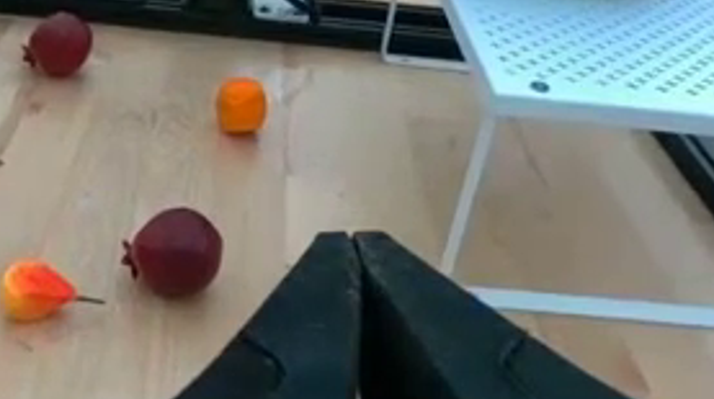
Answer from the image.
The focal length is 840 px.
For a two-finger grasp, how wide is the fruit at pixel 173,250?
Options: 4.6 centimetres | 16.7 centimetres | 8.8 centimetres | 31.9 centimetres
4.6 centimetres
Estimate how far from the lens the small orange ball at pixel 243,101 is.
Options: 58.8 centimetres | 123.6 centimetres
58.8 centimetres
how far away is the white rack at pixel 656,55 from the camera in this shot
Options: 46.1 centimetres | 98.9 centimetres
46.1 centimetres
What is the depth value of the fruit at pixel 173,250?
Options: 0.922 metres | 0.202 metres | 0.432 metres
0.432 metres
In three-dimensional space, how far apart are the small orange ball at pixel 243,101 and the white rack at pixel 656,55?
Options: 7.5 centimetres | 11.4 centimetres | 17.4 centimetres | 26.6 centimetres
26.6 centimetres
